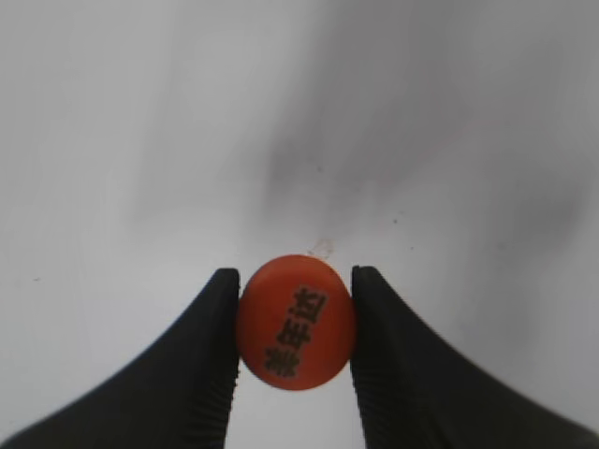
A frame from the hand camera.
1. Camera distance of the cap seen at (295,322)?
9.9 cm.
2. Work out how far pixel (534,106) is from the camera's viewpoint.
14.1 cm.
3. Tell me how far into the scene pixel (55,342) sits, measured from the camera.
16.8 cm.
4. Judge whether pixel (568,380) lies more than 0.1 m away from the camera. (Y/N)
Y.
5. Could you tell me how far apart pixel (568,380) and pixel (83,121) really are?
18.6 cm.
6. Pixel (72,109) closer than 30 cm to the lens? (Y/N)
Y.
